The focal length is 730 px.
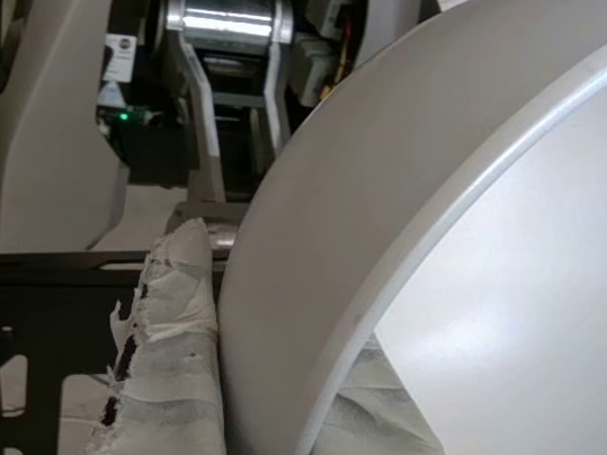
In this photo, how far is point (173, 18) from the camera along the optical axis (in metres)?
0.905

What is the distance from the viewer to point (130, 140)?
102.5 cm

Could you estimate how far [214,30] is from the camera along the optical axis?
3.060ft

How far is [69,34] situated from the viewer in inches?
33.01

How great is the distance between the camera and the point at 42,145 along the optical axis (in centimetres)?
90.6

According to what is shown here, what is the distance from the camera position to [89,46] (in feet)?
2.809

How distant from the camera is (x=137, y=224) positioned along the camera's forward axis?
1.237 meters

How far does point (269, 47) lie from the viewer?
3.202ft

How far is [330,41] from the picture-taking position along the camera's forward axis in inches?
39.92
